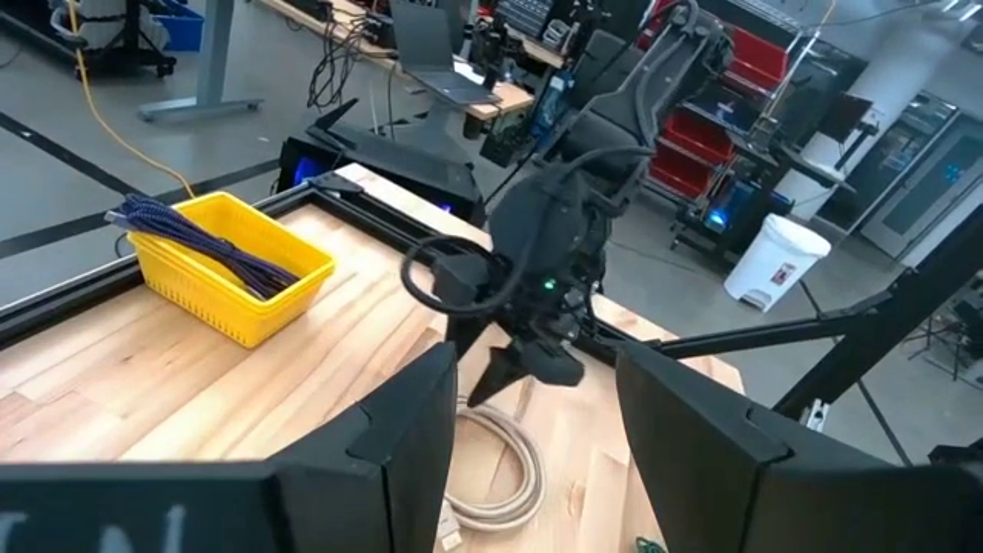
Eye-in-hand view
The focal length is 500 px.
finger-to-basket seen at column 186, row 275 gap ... 43.9 cm.
